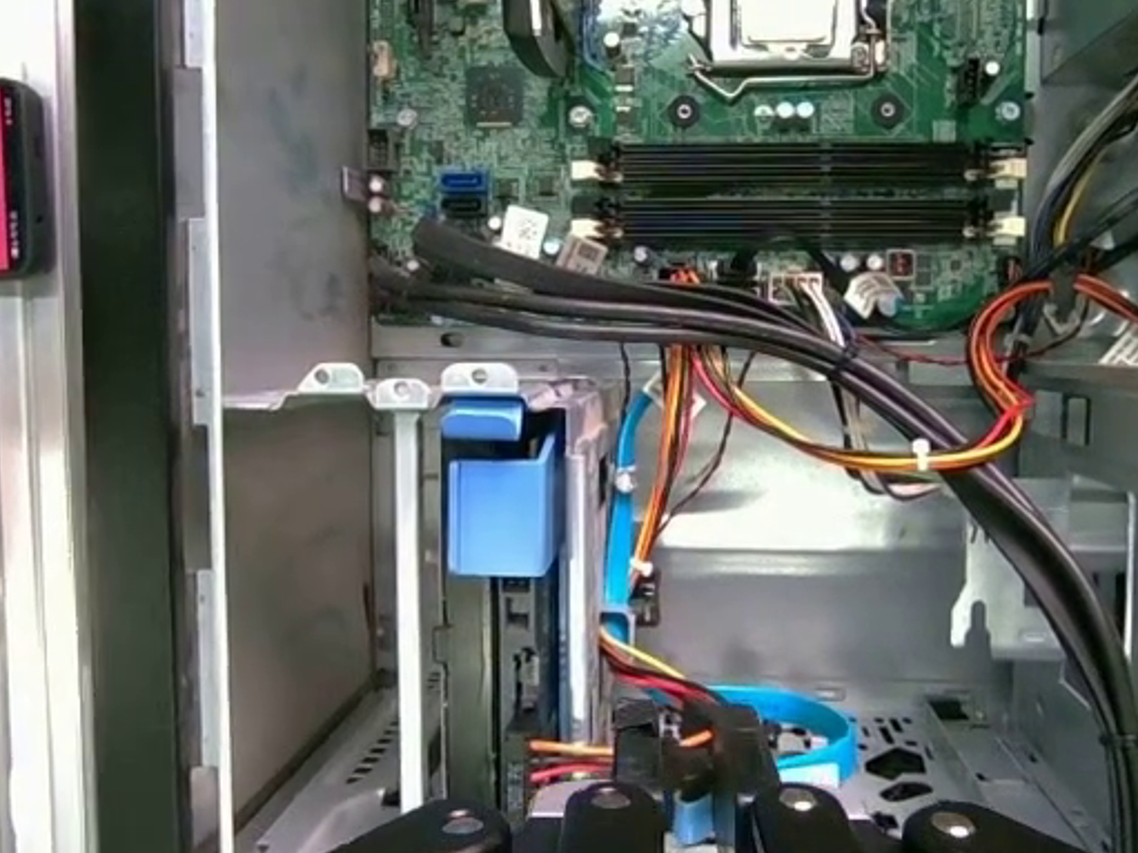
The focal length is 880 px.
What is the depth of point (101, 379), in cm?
18.3
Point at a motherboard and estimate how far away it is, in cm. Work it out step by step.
Position in the image: (736, 63)
Endpoints: (373, 81), (1023, 87)
Size in pixels = √((1023 - 373)² + (87 - 81)²) = 650 px
True size ≈ 24.1 cm
Depth = focal length · true size / size in pixels = 880 · 24.1 / 650 = 32.6 cm
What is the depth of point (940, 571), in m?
0.346
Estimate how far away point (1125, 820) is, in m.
0.209
